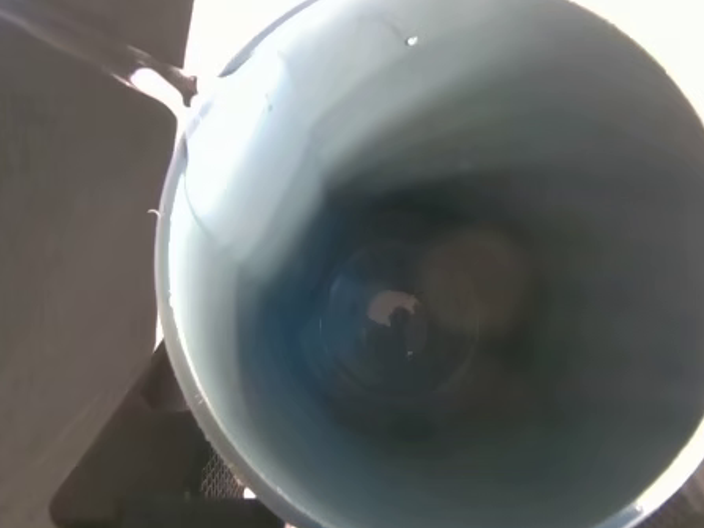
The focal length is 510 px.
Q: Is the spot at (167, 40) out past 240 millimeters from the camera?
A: Yes.
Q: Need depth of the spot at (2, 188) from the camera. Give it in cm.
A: The spot at (2, 188) sits about 25.7 centimeters away.
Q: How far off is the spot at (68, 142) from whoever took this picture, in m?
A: About 0.283 meters from the camera.
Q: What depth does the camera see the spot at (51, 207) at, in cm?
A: It's 29.0 centimeters away.
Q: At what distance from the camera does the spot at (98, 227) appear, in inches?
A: It's about 12.6 inches away.
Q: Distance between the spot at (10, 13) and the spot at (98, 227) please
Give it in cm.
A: Somewhere around 13.0 centimeters.
